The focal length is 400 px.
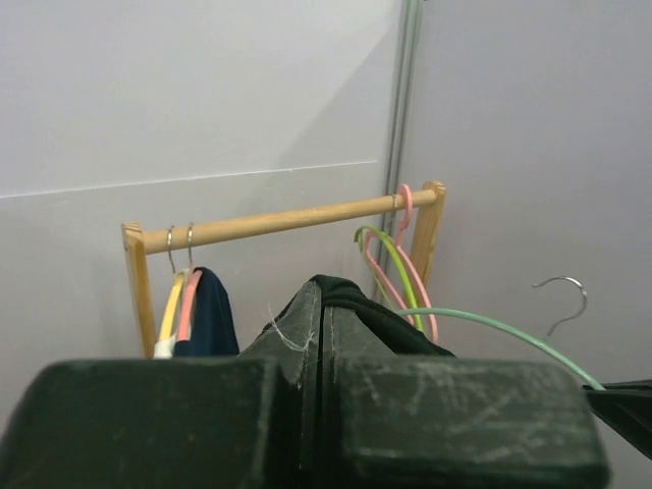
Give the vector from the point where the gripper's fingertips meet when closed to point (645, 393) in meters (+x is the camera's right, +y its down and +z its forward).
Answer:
(0.318, 0.129, 0.239)

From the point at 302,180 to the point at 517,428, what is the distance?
839 mm

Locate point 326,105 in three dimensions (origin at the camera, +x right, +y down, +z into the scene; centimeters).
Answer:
(0.2, -29.5, 83.4)

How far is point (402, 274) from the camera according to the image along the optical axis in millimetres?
636

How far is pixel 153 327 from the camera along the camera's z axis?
507 mm

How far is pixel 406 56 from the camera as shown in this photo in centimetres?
91.0

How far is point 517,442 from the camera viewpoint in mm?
30

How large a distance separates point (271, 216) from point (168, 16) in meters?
0.350

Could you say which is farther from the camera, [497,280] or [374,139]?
[374,139]

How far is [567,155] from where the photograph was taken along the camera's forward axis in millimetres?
713

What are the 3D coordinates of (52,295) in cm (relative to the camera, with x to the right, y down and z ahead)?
(-42.3, 7.7, 61.1)

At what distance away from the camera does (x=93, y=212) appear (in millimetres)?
617

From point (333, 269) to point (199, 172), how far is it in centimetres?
43.0

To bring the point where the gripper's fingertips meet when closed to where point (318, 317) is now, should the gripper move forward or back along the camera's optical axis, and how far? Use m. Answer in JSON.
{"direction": "back", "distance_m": 0.043}

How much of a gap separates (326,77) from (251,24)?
188 mm

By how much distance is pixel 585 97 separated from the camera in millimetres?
674

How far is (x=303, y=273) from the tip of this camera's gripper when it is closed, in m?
0.796

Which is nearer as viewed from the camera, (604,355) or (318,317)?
(318,317)

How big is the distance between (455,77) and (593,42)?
25.5 centimetres

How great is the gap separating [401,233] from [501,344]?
38.6cm

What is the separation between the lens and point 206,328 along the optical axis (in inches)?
21.38

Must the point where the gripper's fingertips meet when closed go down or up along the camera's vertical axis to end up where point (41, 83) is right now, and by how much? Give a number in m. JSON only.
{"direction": "up", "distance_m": 0.237}

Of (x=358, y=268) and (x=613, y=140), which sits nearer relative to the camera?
(x=613, y=140)

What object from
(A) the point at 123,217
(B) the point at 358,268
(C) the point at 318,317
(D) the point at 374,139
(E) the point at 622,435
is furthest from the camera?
(B) the point at 358,268

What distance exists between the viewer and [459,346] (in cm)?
97.2

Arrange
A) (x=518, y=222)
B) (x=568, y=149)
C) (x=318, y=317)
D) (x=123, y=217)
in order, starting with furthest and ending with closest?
(x=518, y=222) > (x=568, y=149) > (x=123, y=217) > (x=318, y=317)

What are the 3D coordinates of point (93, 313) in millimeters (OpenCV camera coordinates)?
(-387, 112, 658)
